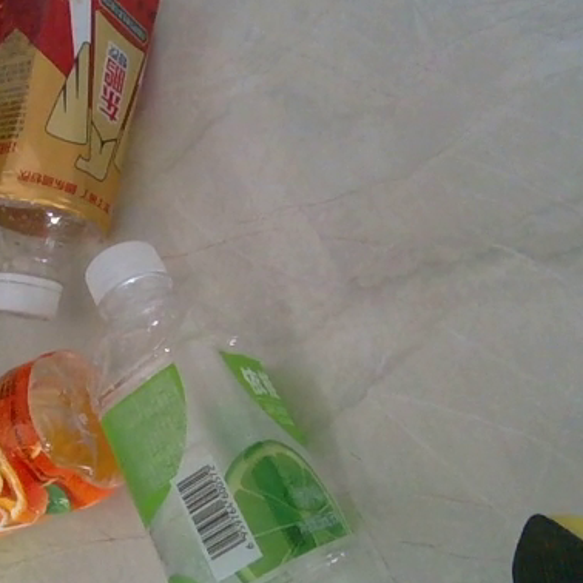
Q1. If the gripper pushed the orange-drink bottle at 25,455 sideways away from itself, which way would the orange-drink bottle at 25,455 slide, right or left, from the camera's view?
A1. left

Q2. To blur out the white cap at 128,259 for privacy, which half of the image can stay sharp, left or right?
A2. right

Q3. If you counted objects on each side of the photo's vertical midline, which side's count, right or left, would include the white cap at 128,259?
A3. left

